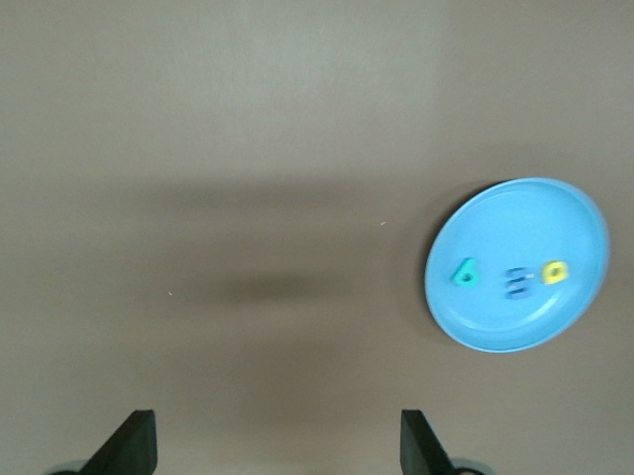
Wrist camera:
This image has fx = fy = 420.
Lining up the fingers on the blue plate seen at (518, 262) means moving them 243 mm to the right and 37 mm up.
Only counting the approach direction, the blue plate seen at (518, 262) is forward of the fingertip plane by 293 mm.
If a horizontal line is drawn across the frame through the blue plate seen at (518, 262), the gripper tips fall below it.
